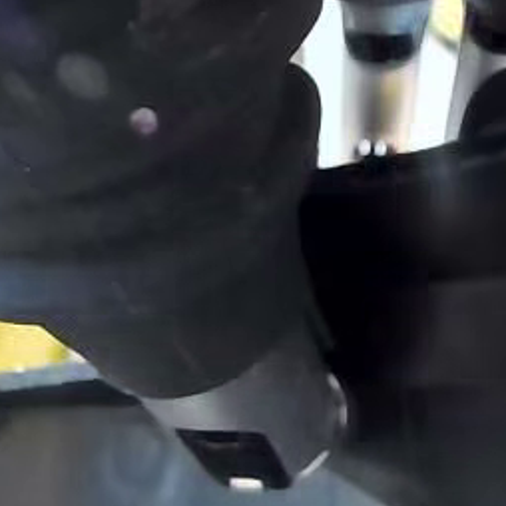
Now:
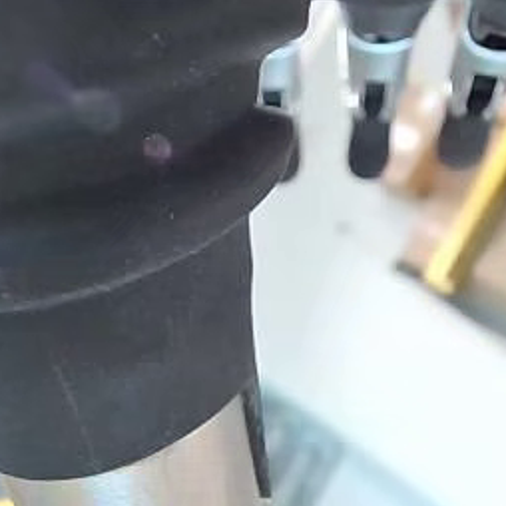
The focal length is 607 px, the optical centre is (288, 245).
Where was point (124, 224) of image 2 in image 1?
moved
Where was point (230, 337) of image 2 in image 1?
on the gripper
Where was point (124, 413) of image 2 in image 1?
on the gripper
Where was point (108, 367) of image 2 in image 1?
on the gripper
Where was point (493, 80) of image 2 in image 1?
on the gripper
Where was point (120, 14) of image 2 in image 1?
on the gripper
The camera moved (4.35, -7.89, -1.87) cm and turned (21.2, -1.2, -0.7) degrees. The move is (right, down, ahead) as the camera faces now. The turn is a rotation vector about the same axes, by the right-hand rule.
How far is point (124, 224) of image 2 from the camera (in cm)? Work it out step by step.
Match in image 1: it moved, so can't triangulate
Depth by eye: about 5.8 cm
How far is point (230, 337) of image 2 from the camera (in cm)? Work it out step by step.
Match in image 1: it moves with the camera, so can't triangulate
Depth by eye: about 8.1 cm
